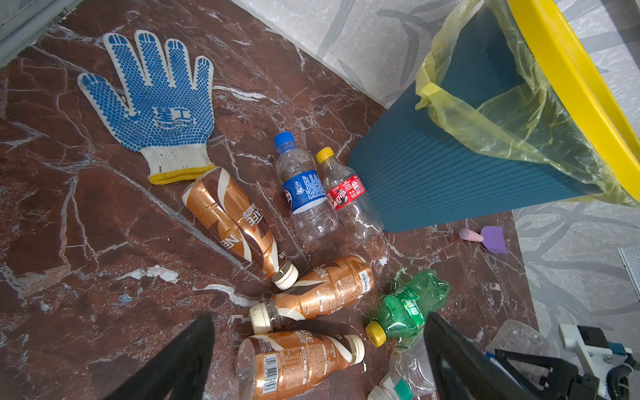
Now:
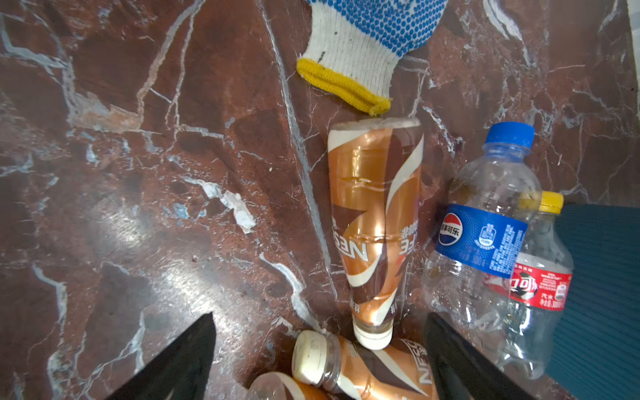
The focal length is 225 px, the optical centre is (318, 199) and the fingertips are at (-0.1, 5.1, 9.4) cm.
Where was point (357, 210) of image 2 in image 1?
[217, 220]
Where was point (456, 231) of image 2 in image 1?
[289, 196]
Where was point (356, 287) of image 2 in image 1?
[253, 261]
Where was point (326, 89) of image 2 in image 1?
[174, 181]
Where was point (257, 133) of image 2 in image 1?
[147, 226]
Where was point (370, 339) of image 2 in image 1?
[284, 280]
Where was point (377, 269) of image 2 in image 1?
[247, 241]
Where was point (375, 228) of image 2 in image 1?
[231, 223]
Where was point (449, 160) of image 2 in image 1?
[271, 168]
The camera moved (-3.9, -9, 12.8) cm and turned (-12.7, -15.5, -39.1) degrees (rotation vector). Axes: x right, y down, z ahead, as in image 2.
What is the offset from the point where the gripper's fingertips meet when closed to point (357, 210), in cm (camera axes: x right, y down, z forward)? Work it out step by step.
Same point in image 1: (217, 220)
Lens distortion: small
Corrected for the turn = (217, 220) rotated by (12.7, 15.5, 39.1) degrees = (303, 128)
Disparity in y = 128 - 210 = -82 px
Pixels from centre = 128 - 199 = -71 px
Depth = (focal length * move down - pixels from centre * move ahead) / disparity = (225 * (-9) - (-71) * 12.8) / (-82) = (-2025 - (-908.8)) / (-82) = -1116.2 / (-82) = 13.6 cm
Right of the camera = (x - centre x) * depth / focal length = (357 - 318) * 13.6 / 225 = 2.4 cm
Down from the camera = (y - centre y) * depth / focal length = (210 - 199) * 13.6 / 225 = 0.7 cm
Offset = (right, down, depth) - fingertips = (2.4, 0.7, 13.6) - (-0.1, 5.1, 9.4) = (2.5, -4.4, 4.2) cm
Between the fingers? no
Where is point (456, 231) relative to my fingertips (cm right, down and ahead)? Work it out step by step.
Same point in image 1: (289, 196)
Lens distortion: small
Corrected for the turn = (289, 196) rotated by (12.7, 15.5, 39.1) degrees = (372, 151)
Disparity in x = 372 - 456 = -84 px
Pixels from centre = 372 - 318 = 54 px
Depth = (focal length * move right - pixels from centre * move ahead) / disparity = (225 * (-3.9) - 54 * 12.8) / (-84) = (-877.5 - 691.2) / (-84) = -1568.7 / (-84) = 18.7 cm
Right of the camera ≈ 11.5 cm
Down from the camera ≈ 2.5 cm
Offset = (right, down, depth) - fingertips = (11.5, 2.5, 18.7) - (-0.1, 5.1, 9.4) = (11.6, -2.6, 9.3) cm
Between the fingers? no
